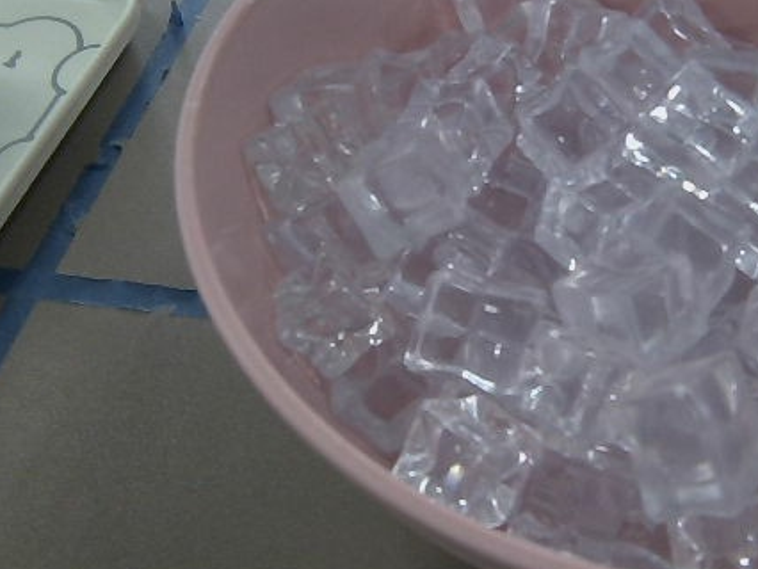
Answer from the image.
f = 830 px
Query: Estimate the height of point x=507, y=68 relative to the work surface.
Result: It's 6.4 cm up.
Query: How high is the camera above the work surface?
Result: The camera is at 21.0 cm.
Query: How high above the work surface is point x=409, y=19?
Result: Its height is 6.7 cm.
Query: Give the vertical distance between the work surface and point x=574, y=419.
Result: Its height is 6.2 cm.
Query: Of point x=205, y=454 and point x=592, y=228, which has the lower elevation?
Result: Point x=205, y=454 is lower.
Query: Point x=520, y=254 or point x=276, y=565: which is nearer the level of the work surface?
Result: It's point x=276, y=565.
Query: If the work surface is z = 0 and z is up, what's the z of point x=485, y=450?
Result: Its height is 6.8 cm.
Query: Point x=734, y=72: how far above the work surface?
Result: Its height is 6.6 cm.
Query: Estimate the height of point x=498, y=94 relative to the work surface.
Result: Its height is 6.4 cm.
